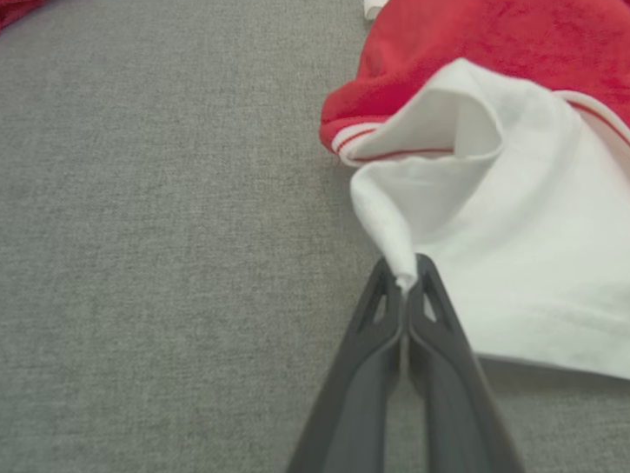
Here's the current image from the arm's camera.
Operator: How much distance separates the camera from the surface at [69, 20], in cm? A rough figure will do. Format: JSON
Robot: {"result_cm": 25}
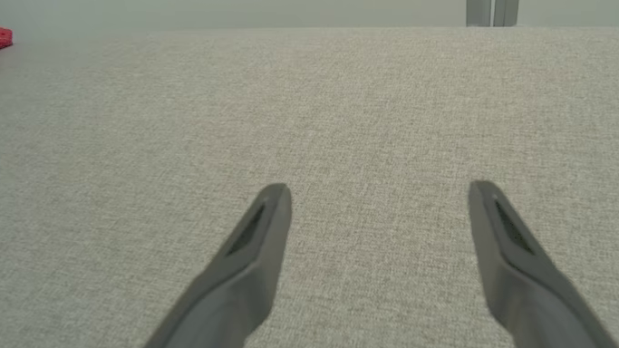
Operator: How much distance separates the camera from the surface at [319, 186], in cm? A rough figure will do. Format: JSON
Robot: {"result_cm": 23}
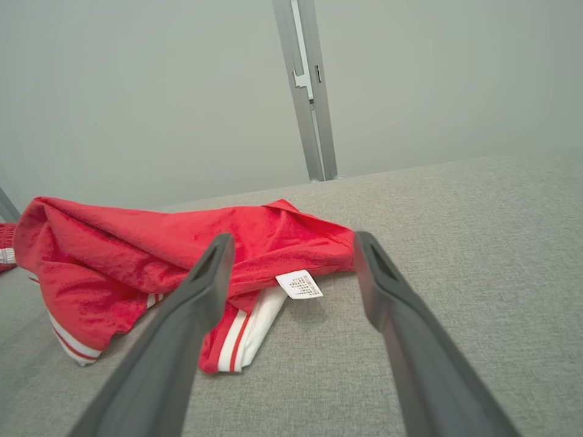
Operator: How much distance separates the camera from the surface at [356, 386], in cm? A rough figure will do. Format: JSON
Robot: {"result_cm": 19}
